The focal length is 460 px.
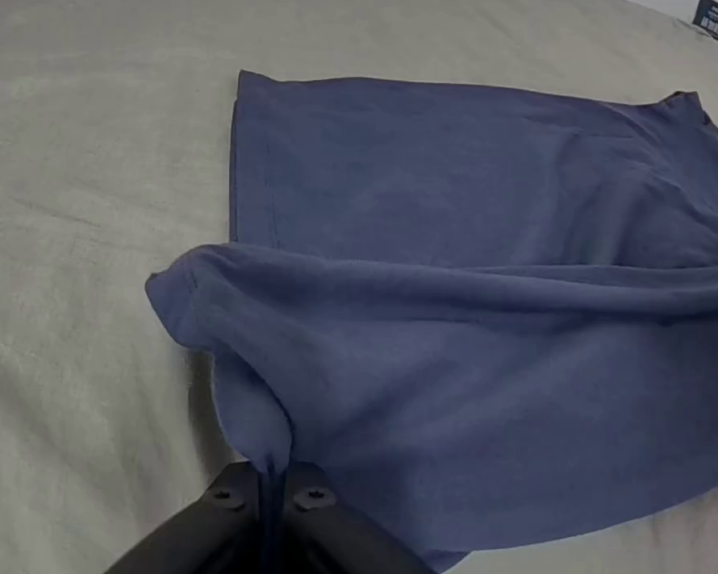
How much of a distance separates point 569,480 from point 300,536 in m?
0.142

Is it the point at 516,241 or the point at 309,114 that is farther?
the point at 309,114

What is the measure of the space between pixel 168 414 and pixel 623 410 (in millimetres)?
203

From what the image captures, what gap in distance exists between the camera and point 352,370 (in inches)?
6.70

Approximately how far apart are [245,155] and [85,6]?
1.234 ft

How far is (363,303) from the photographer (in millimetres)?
190

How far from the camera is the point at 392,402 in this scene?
170mm

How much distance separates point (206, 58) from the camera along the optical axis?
0.338m

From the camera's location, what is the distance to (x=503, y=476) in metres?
0.170

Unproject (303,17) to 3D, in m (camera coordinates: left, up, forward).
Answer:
(0.047, 0.279, 0.419)

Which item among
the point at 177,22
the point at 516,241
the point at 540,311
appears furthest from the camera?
the point at 177,22

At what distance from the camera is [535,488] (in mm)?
169

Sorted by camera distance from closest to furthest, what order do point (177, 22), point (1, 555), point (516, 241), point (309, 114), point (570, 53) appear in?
point (1, 555) → point (516, 241) → point (309, 114) → point (177, 22) → point (570, 53)

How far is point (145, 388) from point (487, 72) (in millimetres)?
393

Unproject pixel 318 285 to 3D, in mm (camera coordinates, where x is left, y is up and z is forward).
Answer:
(16, 0, 182)

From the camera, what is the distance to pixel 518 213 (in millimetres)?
259

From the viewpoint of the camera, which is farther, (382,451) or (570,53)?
(570,53)

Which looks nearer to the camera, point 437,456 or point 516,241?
point 437,456

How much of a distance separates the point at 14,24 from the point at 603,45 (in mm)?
774

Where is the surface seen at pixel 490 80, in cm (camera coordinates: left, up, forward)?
(-12.6, 18.5, 38.6)

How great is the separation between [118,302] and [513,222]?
0.215 metres

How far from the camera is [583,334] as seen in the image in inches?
8.25

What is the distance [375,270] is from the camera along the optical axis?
0.626ft
